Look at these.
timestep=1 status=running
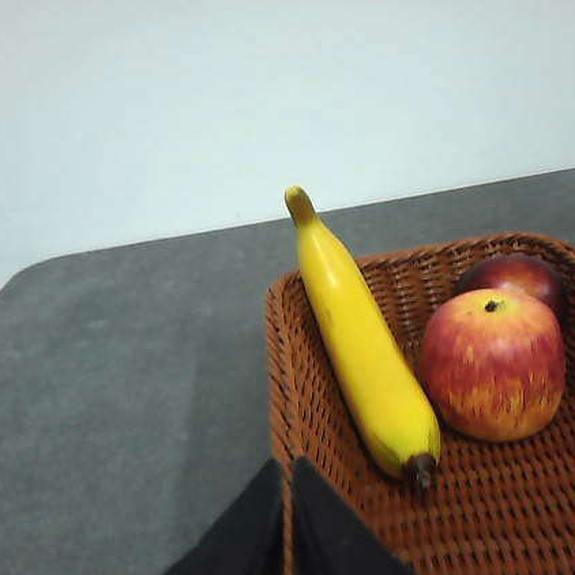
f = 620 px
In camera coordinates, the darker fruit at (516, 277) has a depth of thirty-four centimetres.
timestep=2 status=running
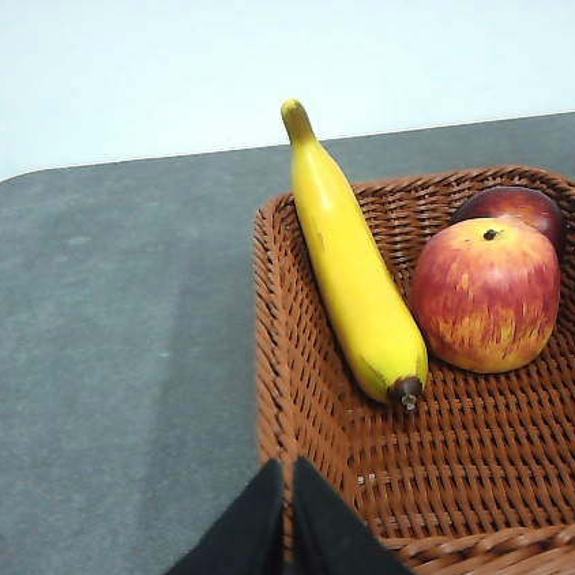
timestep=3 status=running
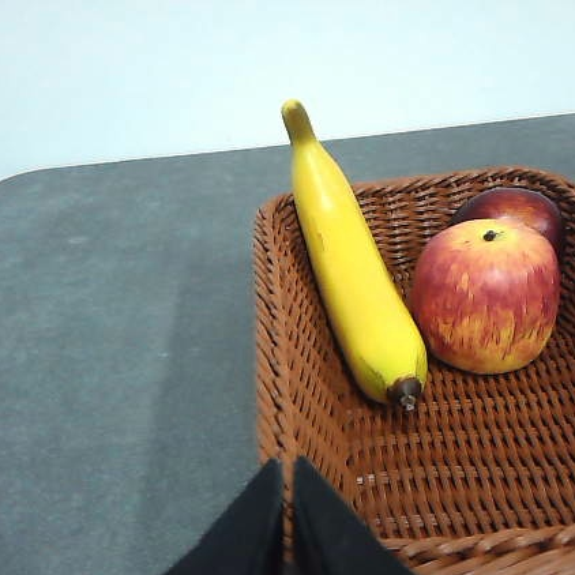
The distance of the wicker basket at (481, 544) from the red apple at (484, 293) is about thirteen centimetres.
